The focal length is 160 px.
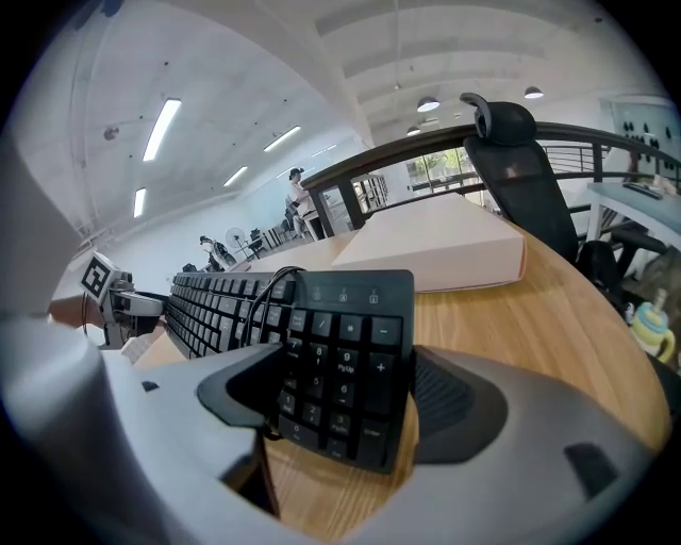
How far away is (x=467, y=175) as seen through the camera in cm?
583.6

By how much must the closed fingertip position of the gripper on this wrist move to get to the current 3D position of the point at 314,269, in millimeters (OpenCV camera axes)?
(-77, -42, 301)

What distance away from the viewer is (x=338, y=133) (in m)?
4.14

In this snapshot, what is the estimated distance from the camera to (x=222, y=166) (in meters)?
4.06

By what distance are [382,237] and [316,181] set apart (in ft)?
1.69

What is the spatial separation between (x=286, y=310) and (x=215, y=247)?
186.35 inches

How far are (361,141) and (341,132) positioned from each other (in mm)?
721

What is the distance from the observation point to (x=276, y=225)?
228.42 inches

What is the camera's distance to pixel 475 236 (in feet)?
0.49

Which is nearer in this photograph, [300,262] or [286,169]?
[300,262]

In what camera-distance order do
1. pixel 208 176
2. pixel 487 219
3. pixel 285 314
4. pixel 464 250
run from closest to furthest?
pixel 285 314
pixel 464 250
pixel 487 219
pixel 208 176

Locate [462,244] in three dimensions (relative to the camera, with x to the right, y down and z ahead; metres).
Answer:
(0.122, -0.022, 0.146)

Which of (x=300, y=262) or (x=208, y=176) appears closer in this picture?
(x=300, y=262)

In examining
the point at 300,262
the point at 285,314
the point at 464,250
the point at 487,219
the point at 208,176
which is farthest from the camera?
the point at 208,176

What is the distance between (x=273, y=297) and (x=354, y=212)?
60.5 cm

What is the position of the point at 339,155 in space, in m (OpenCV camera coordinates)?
(-0.223, -3.514, 4.521)

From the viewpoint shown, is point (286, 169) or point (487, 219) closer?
point (487, 219)

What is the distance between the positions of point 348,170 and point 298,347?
25.19 inches

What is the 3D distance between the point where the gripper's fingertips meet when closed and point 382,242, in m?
0.17

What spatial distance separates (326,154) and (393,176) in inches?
138.98

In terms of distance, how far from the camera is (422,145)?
464 millimetres

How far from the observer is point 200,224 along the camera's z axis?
13.591 ft

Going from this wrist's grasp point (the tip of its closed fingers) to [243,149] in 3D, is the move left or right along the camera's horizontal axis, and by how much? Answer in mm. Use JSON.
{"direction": "left", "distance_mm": 3298}

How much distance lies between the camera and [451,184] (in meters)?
6.41

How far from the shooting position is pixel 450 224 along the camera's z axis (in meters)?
0.20

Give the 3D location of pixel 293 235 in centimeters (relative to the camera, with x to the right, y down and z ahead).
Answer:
(-200.0, -110.9, 570.4)
